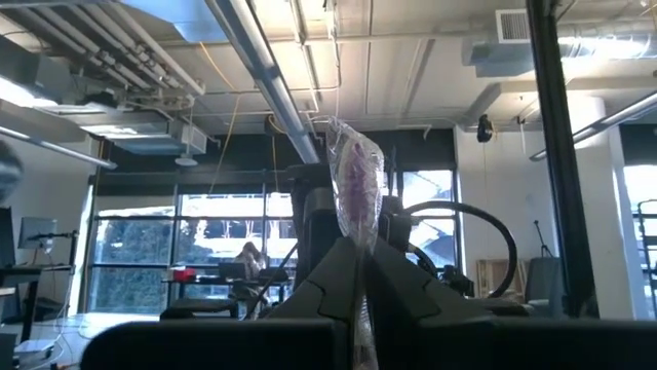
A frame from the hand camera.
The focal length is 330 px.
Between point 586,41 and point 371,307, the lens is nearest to point 371,307.
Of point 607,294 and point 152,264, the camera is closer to point 607,294.
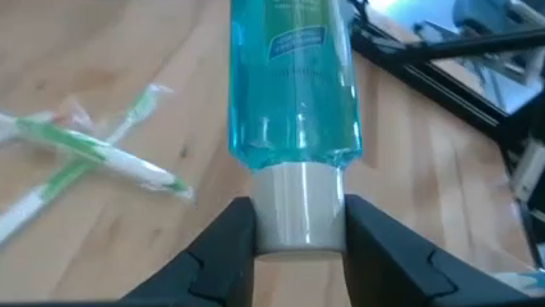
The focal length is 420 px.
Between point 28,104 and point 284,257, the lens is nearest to point 284,257.
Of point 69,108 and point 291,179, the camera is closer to point 291,179.
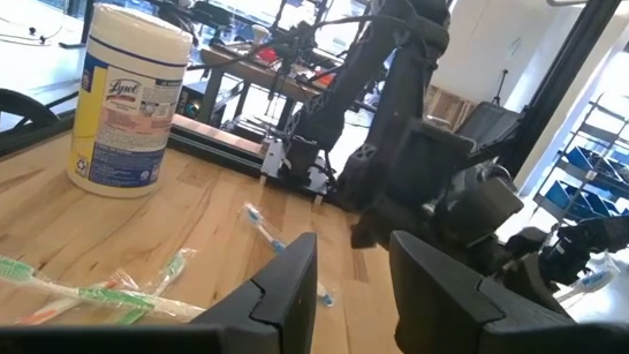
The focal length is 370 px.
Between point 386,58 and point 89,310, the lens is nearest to point 89,310.
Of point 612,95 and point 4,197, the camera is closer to point 4,197.
